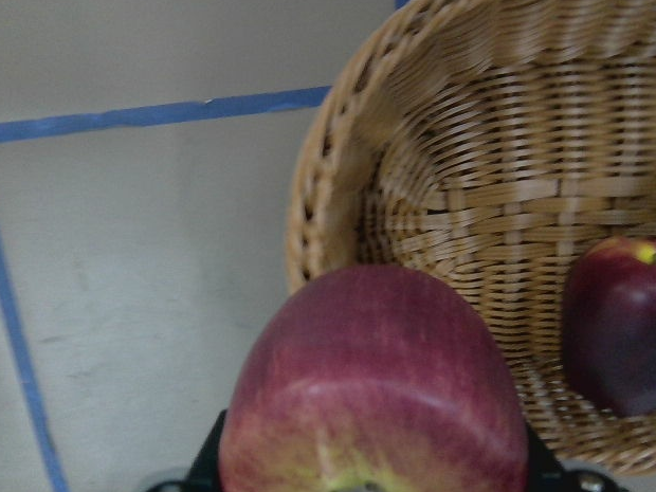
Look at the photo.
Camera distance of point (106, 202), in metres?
0.254 metres.
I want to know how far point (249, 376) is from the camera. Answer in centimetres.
Roughly 12.3 centimetres from the viewpoint.
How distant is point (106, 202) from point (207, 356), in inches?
Around 3.9 inches, point to point.
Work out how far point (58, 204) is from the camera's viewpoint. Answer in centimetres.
Roughly 25.2 centimetres from the viewpoint.
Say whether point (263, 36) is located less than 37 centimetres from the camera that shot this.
Yes
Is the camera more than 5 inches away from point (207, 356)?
Yes
